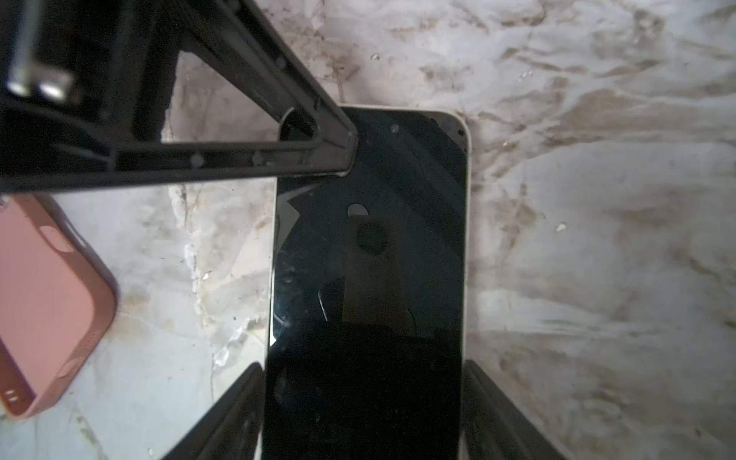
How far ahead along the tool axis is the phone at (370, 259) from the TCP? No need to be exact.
2cm
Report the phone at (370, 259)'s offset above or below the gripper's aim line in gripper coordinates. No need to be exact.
3cm up
